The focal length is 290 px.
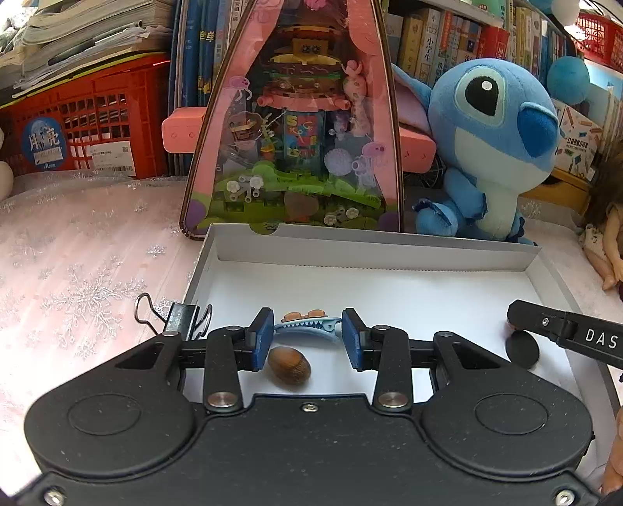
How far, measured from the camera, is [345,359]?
15.9 cm

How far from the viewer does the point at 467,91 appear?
177 millimetres

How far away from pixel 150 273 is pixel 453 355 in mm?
193

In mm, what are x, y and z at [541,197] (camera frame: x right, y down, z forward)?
(330, -69, 312)

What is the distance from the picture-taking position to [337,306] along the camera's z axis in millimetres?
188

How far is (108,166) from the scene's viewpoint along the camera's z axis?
0.268m

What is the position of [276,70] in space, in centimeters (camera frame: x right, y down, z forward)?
(-2.1, -11.3, 16.4)

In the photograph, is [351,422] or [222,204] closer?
[351,422]

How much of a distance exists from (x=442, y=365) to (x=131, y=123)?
321mm

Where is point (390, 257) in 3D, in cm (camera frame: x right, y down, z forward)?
(6.0, 0.9, 21.2)

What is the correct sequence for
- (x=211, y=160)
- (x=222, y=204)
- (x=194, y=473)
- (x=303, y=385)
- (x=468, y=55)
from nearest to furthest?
(x=194, y=473) < (x=303, y=385) < (x=211, y=160) < (x=222, y=204) < (x=468, y=55)

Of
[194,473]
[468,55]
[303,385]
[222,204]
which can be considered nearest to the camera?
[194,473]

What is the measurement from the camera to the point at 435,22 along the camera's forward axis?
228 millimetres

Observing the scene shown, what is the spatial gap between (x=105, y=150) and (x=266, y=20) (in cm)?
24.2

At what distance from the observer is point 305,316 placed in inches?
6.81

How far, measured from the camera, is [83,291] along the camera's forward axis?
16.2 cm

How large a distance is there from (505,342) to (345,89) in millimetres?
216

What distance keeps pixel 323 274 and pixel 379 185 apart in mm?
78

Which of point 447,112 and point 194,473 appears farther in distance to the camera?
point 447,112

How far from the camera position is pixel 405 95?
0.739 feet

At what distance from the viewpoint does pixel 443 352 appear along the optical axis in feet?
0.268

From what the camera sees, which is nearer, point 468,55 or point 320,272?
point 320,272

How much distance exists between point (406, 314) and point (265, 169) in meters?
0.143
